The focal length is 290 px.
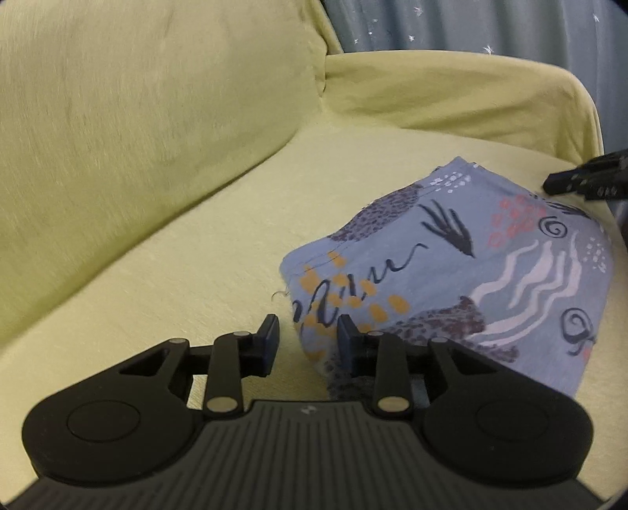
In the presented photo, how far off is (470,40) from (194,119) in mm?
643

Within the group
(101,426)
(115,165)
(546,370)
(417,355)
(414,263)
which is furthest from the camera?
(115,165)

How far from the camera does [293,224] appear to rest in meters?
0.306

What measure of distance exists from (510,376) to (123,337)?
27.6 cm

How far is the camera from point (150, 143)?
285 mm

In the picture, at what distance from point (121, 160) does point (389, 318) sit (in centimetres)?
30.7

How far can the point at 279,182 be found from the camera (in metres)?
0.396

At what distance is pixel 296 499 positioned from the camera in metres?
0.035

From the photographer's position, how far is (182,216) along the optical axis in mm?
363

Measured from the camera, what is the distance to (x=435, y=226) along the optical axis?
22.5cm

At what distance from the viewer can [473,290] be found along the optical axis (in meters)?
0.174

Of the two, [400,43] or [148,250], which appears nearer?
[148,250]

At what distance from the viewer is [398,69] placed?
0.469m

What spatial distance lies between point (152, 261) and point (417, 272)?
273 mm

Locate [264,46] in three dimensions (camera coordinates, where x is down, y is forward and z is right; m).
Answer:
(-0.363, 0.400, -0.080)

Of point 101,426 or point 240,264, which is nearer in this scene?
point 101,426

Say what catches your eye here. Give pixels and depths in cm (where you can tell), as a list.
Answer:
- blue patterned garment (462,266): 19.1 cm
- sofa backrest (138,98): 25.1 cm
- yellow-green sofa seat (196,255): 29.3 cm
- armrest (451,90): 44.0 cm
- blue star-print curtain (471,23)

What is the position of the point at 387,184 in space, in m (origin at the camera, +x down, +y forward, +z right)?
(-0.090, 0.348, 0.096)
